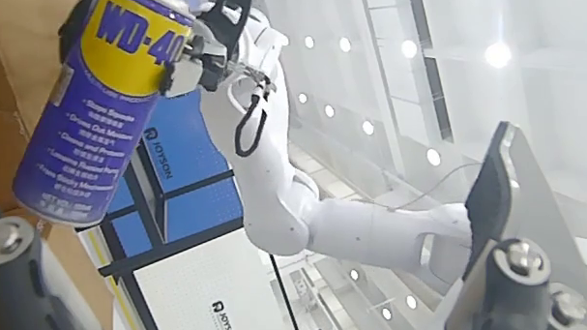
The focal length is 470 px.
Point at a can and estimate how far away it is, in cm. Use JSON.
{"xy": [139, 23], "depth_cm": 27.1}
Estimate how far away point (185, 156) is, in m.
2.985
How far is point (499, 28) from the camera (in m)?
5.017
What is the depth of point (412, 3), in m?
6.025
